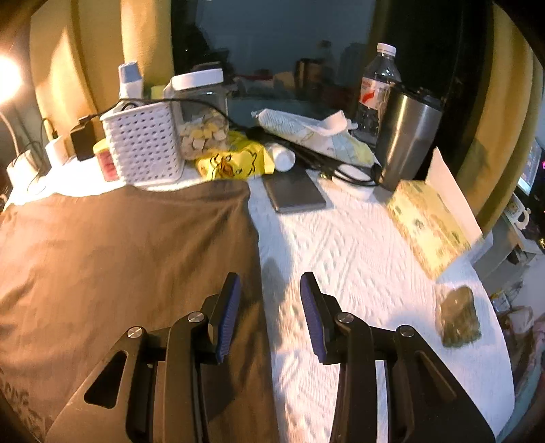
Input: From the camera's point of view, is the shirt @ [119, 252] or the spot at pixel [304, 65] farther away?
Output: It's the spot at pixel [304, 65].
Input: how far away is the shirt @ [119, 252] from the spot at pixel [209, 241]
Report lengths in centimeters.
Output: Somewhere around 10 centimeters.
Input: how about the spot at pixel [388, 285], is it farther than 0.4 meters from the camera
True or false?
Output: false
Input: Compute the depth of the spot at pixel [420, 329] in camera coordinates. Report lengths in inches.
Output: The spot at pixel [420, 329] sits about 6 inches away.
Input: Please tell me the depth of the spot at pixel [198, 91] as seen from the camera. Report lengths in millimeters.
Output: Around 198 millimeters.
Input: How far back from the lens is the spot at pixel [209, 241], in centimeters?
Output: 19 centimeters from the camera.
